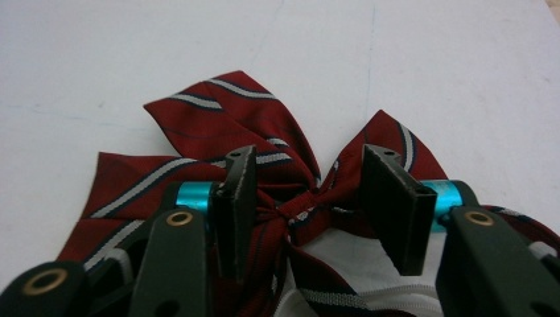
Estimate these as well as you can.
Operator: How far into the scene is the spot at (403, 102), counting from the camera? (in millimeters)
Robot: around 166 millimeters
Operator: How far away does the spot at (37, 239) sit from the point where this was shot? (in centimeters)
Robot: around 12.3 centimeters
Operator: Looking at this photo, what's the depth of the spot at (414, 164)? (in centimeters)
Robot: around 10.6 centimeters
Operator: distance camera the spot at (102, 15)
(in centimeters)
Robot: around 24.2 centimeters
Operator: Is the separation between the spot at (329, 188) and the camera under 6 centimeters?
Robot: no
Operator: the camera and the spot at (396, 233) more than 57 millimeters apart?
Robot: yes
